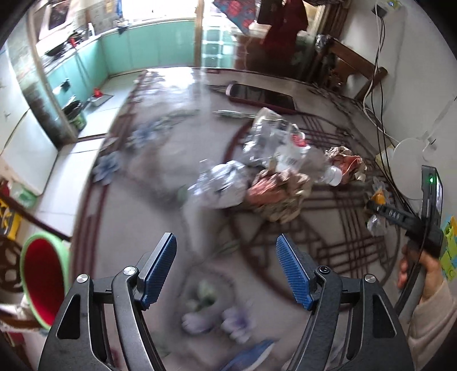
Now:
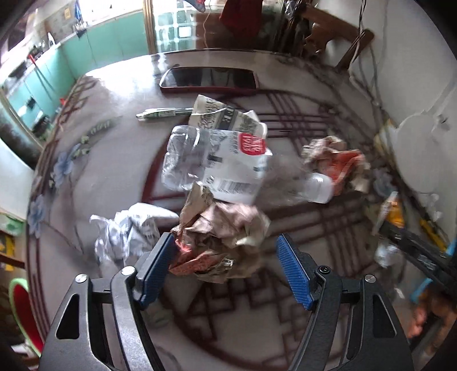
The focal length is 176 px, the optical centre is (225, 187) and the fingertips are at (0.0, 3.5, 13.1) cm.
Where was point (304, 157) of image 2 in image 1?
[325, 157]
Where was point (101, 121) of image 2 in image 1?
[180, 109]
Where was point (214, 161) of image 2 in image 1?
[281, 144]
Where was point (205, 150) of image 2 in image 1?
[277, 138]
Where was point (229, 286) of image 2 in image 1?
[279, 226]
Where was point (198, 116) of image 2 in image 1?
[266, 120]
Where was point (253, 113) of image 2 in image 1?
[296, 126]
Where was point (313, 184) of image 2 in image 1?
[330, 173]
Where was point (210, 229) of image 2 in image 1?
[287, 180]
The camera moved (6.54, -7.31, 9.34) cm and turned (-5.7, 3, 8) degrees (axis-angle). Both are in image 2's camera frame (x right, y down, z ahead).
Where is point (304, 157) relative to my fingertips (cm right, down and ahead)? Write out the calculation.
In image 1: (325, 157)
Lens distortion: too large to triangulate
Depth by eye ≈ 19.9 cm
Right of the camera ≈ 9.8 cm
Down from the camera ≈ -3.7 cm
From the fingertips = (right, down, depth) − fingertips = (9.8, -3.7, 19.9) − (0.0, 3.5, 13.1) = (9.8, -7.2, 6.8) cm
Is that point where the fingertips would close? no
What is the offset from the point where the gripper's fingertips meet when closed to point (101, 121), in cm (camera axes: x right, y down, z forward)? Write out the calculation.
In image 1: (180, 109)
Lens distortion: too large to triangulate
Depth by eye ≈ 21.8 cm
Right of the camera ≈ -20.2 cm
Down from the camera ≈ -10.8 cm
From the fingertips = (right, down, depth) − fingertips = (-20.2, -10.8, 21.8) − (0.0, 3.5, 13.1) = (-20.2, -14.3, 8.7) cm
Is that point where the fingertips would close? no
